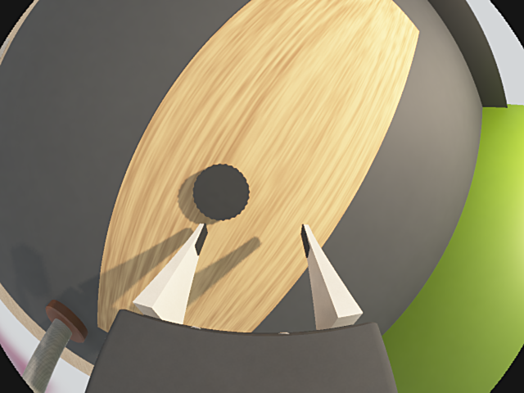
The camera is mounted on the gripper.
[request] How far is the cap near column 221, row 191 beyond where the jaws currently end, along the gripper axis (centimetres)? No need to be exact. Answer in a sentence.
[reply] Along the tool axis, the cap near column 221, row 191 sits beyond the tool tip by 1 cm.
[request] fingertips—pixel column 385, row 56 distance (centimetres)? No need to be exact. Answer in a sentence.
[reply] The gap from the gripper tips to pixel column 385, row 56 is around 26 cm.
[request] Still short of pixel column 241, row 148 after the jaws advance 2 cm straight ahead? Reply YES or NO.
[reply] YES
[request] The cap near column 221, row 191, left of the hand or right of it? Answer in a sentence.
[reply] Relative to the end effector, the cap near column 221, row 191 falls on the left.
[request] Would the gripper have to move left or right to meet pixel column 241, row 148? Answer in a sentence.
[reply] The side of the gripper that pixel column 241, row 148 is on is the left.
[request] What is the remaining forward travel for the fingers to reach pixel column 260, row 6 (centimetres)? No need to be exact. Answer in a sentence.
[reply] Along the tool axis, pixel column 260, row 6 sits beyond the tool tip by 7 cm.
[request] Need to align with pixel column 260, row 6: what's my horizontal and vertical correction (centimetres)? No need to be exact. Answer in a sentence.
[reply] To aim the arm at pixel column 260, row 6, jog it 0 cm to the right and 20 cm up.
